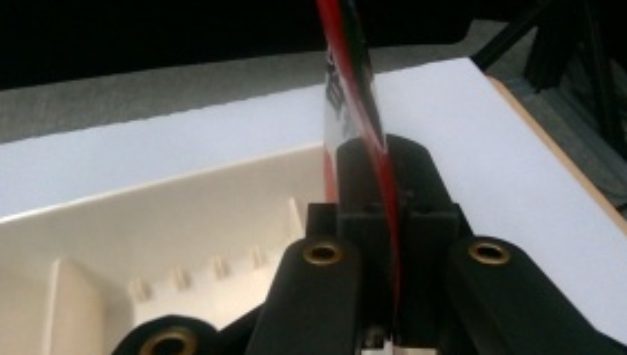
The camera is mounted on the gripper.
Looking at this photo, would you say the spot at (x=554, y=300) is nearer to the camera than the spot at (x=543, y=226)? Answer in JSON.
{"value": true}
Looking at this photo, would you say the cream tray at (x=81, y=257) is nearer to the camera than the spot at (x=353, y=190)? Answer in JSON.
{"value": false}
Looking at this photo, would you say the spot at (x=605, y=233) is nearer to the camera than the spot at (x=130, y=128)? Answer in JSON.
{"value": true}
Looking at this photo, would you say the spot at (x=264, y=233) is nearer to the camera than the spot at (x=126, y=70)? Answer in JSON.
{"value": true}
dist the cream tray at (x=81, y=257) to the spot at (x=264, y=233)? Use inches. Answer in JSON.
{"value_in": 4.1}
